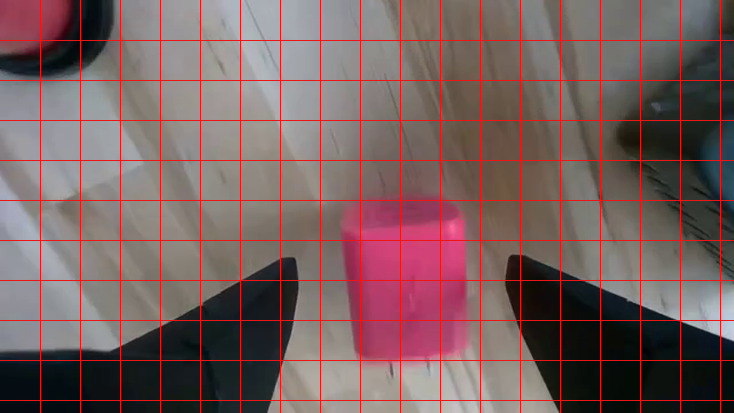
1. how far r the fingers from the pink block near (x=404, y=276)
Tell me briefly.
approx 1.3 cm
